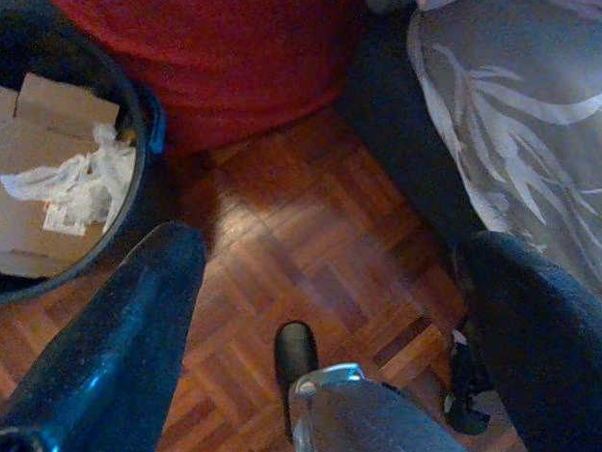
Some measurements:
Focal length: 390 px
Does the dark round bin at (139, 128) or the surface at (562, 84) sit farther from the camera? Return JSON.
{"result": "dark round bin at (139, 128)"}
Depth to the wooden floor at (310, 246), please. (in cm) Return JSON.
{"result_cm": 66.5}
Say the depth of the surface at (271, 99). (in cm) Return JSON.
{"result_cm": 56.6}
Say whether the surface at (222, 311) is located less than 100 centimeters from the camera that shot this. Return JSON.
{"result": true}
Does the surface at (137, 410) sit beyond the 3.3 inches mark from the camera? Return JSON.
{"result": false}
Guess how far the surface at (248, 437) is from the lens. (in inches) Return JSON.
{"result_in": 24.8}
